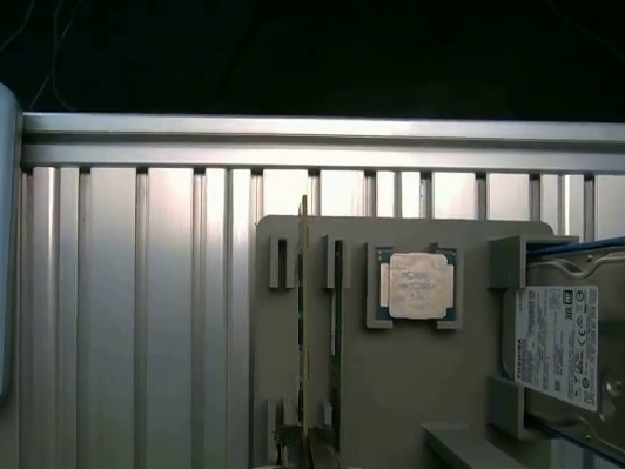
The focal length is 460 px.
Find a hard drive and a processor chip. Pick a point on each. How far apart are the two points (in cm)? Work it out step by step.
Hard drive: at (579, 325), depth ~ 23.4 cm
Processor chip: at (421, 277), depth ~ 30.4 cm
Difference in the image plane ~ 6.5 cm
Depth difference = 30.4 - 23.4 = 7.0 cm
Straight-line distance = sqrt(difference in the image plane**2 + depth difference**2) = sqrt(6.5**2 + 7.0**2) = 9.6 cm
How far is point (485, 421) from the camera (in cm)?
31.7
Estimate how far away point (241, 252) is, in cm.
32.2
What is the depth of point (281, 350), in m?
0.315
